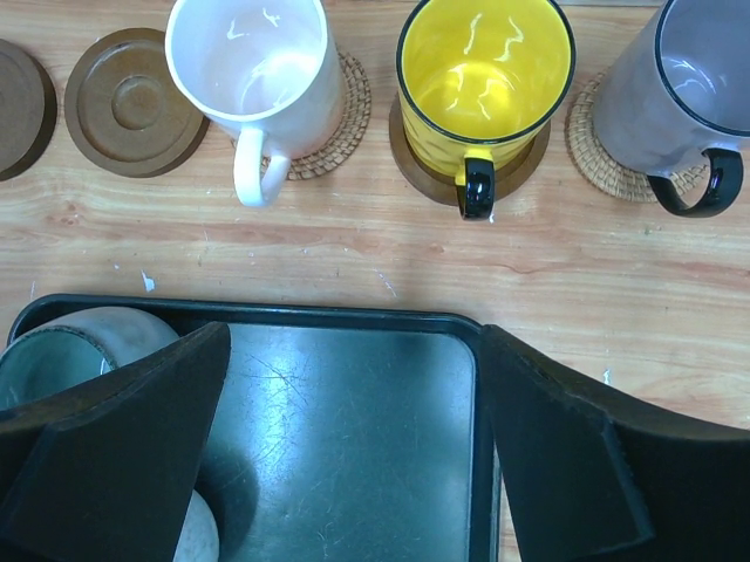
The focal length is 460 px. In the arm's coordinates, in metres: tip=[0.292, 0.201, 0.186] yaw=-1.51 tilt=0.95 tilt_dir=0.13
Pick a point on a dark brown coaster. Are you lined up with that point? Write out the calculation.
Dark brown coaster: at (27, 90)
Spot straight below the gripper: (381, 325)
Error right in the image: about -0.266 m
Error up in the image: about 0.172 m
Image right, in the arm's axes = (cos(yaw), sin(yaw)) = (cos(-1.51), sin(-1.51)) = (0.061, -0.998)
Image up, in the arm's axes = (-sin(yaw), cos(yaw)) = (0.998, 0.061)
Move = error right * image right + error up * image up = -0.266 * (0.061, -0.998) + 0.172 * (0.998, 0.061) = (0.155, 0.276) m
New position = tip + move = (0.292, 0.201) + (0.155, 0.276) = (0.447, 0.477) m
Length of the move = sqrt(0.155^2 + 0.276^2) = 0.317 m
Lined up (within 0.02 m)? 0.317 >= 0.02, so no
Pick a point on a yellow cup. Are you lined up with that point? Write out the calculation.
Yellow cup: at (485, 67)
Spot straight below the gripper: (381, 325)
Error right in the image: about 0.068 m
Error up in the image: about 0.166 m
Image right, in the arm's axes = (cos(yaw), sin(yaw)) = (cos(-1.51), sin(-1.51)) = (0.061, -0.998)
Image up, in the arm's axes = (-sin(yaw), cos(yaw)) = (0.998, 0.061)
Move = error right * image right + error up * image up = 0.068 * (0.061, -0.998) + 0.166 * (0.998, 0.061) = (0.170, -0.058) m
New position = tip + move = (0.292, 0.201) + (0.170, -0.058) = (0.462, 0.143) m
Length of the move = sqrt(0.170^2 + (-0.058)^2) = 0.180 m
Lined up (within 0.02 m)? 0.180 >= 0.02, so no
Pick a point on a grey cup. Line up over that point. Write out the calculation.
Grey cup: at (670, 104)
Spot straight below the gripper: (381, 325)
Error right in the image: about 0.147 m
Error up in the image: about 0.110 m
Image right, in the arm's axes = (cos(yaw), sin(yaw)) = (cos(-1.51), sin(-1.51)) = (0.061, -0.998)
Image up, in the arm's axes = (-sin(yaw), cos(yaw)) = (0.998, 0.061)
Move = error right * image right + error up * image up = 0.147 * (0.061, -0.998) + 0.110 * (0.998, 0.061) = (0.119, -0.140) m
New position = tip + move = (0.292, 0.201) + (0.119, -0.140) = (0.411, 0.061) m
Length of the move = sqrt(0.119^2 + (-0.140)^2) = 0.184 m
Lined up to begin with (within 0.02 m)? 0.184 >= 0.02, so no
